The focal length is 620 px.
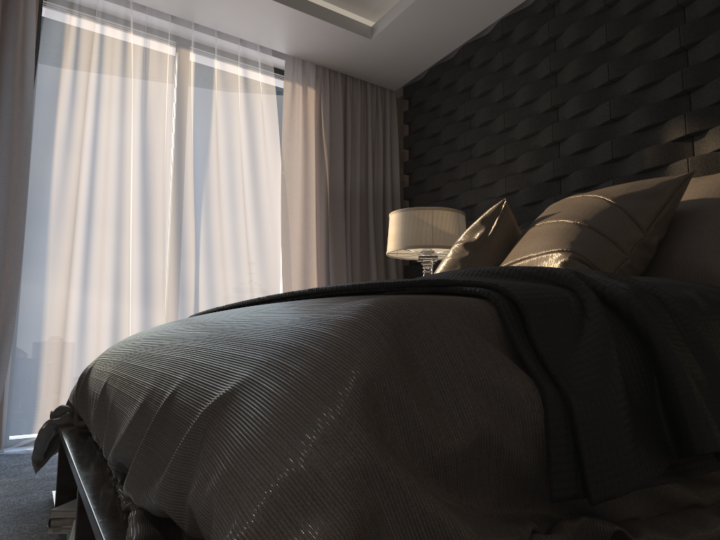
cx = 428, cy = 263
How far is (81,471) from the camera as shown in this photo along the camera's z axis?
1246 mm

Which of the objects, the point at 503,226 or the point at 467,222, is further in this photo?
the point at 467,222

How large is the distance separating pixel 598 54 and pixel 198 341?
280cm

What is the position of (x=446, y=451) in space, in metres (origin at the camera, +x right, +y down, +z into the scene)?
(0.02, 0.18, 0.60)

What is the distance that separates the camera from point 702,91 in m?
2.64

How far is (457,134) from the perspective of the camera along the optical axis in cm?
416

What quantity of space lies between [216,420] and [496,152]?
334 cm

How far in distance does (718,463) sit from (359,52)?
393cm

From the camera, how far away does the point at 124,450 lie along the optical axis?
955 mm

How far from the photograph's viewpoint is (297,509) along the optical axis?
1.58 ft

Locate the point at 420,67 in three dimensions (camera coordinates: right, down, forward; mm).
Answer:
(-56, -1421, 4483)

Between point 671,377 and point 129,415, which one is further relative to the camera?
point 129,415

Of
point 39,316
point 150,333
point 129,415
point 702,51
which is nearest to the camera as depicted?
point 129,415

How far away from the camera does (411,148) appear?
4.68 metres

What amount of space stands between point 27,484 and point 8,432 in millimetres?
919

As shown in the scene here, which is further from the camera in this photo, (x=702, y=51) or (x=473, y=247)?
(x=702, y=51)

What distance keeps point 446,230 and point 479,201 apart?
70cm

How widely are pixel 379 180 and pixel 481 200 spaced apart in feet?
3.53

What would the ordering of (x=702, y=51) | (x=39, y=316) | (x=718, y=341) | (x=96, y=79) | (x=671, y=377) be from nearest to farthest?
(x=671, y=377)
(x=718, y=341)
(x=702, y=51)
(x=39, y=316)
(x=96, y=79)

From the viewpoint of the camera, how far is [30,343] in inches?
123

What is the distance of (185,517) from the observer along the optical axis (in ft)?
2.15

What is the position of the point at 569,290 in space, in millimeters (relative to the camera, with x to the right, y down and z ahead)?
(182, 35, 797)

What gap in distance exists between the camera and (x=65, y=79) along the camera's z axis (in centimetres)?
337
